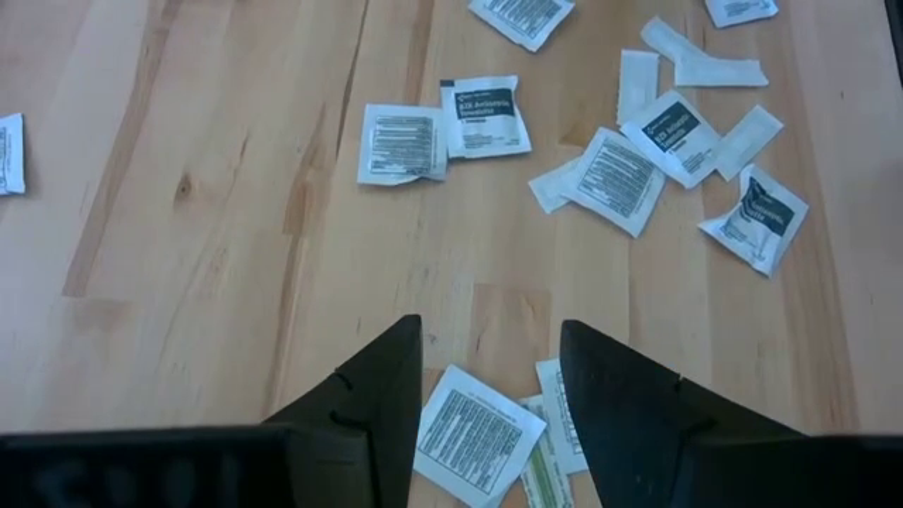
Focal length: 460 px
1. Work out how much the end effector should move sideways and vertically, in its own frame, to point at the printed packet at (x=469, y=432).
left by 4 millimetres; down by 105 millimetres
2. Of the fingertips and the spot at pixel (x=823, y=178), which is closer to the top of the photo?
the spot at pixel (x=823, y=178)
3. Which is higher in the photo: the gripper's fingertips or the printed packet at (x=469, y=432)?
the gripper's fingertips
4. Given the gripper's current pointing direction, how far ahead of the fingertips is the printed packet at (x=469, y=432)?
approximately 89 millimetres
